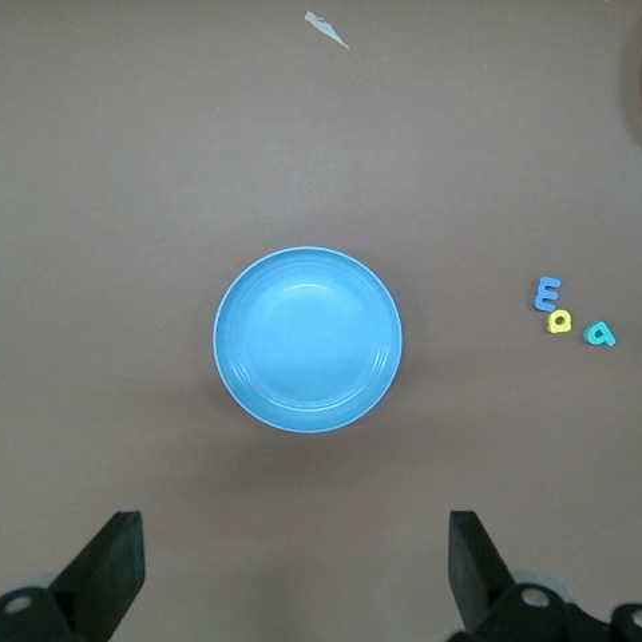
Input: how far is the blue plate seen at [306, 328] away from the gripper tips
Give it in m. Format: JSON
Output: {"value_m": 0.400}
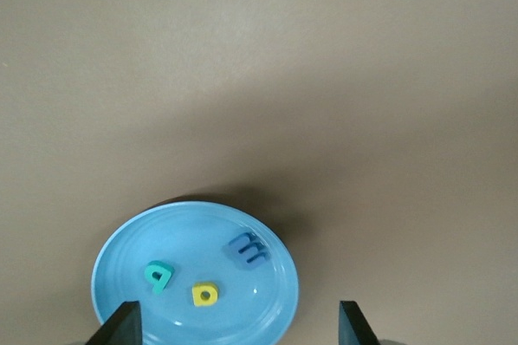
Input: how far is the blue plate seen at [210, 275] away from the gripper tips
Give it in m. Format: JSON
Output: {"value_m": 0.186}
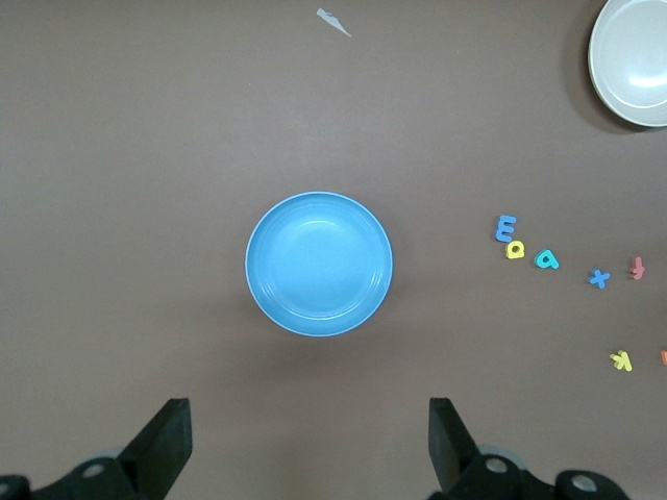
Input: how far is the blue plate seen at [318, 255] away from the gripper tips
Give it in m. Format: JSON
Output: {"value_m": 0.400}
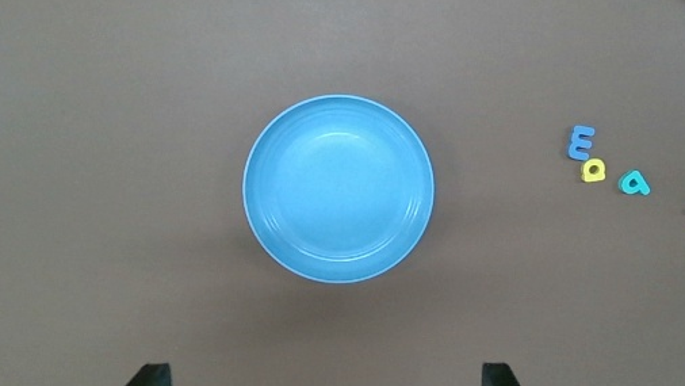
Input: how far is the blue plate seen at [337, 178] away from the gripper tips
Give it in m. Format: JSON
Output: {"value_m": 0.400}
